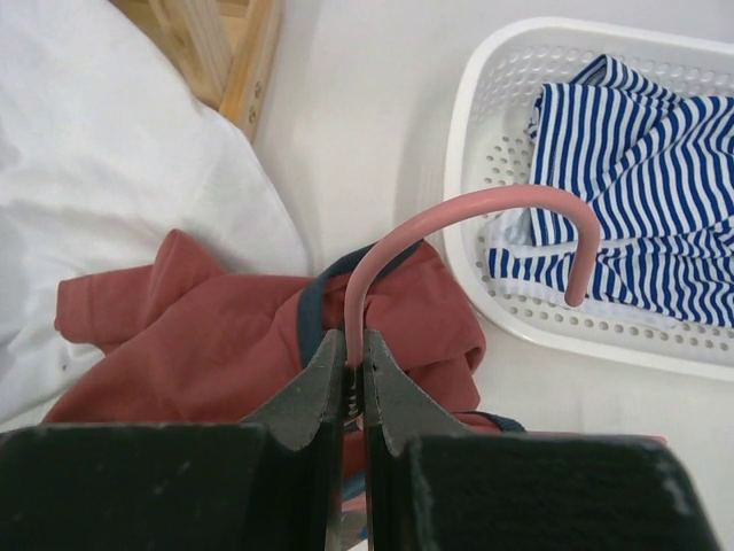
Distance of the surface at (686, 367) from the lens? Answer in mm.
Looks like 255 mm.
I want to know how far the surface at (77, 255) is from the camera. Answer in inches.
The surface at (77, 255) sits about 12.8 in away.
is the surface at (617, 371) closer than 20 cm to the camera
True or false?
False
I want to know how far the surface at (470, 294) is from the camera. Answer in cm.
Looks like 26.2 cm.
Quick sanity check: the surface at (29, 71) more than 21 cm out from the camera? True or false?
True
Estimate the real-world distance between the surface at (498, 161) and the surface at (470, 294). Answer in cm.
Straight line: 17.0 cm.
